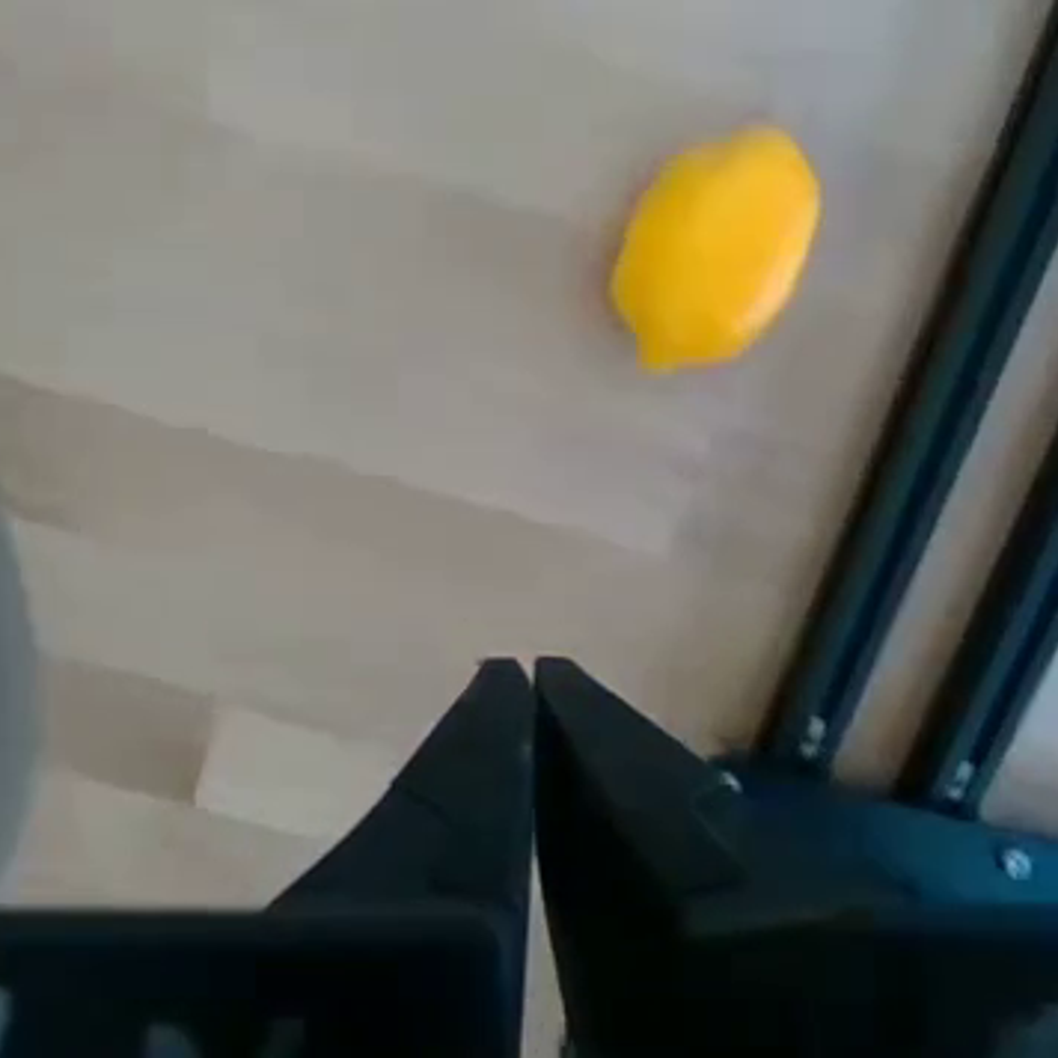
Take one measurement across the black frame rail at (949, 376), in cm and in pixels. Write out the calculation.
Actual size ≈ 2.5 cm
Edge pixels: (910, 359), (989, 394)
Apparent size = √((989 − 910)² + (394 − 359)²) = 86 px
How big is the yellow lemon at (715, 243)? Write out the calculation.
Actual size ≈ 7.3 cm
Edge pixels: (662, 369), (765, 128)
Apparent size = √((765 − 662)² + (369 − 128)²) = 262 px
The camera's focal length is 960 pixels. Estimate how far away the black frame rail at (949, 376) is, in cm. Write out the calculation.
Distance = focal length × actual size / apparent size = 960 × 2.5 / 86 = 27.9 cm
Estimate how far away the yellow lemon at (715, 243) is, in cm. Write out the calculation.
Distance = focal length × actual size / apparent size = 960 × 7.3 / 262 = 26.7 cm
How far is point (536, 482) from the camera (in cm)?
31.8
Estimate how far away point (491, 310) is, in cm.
30.5
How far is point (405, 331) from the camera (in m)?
0.31
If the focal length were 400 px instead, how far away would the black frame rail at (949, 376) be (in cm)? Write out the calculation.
Distance = focal length × actual size / apparent size = 400 × 2.5 / 86 = 11.6 cm
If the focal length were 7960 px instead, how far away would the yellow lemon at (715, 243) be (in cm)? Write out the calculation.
Distance = focal length × actual size / apparent size = 7960 × 7.3 / 262 = 221.8 cm
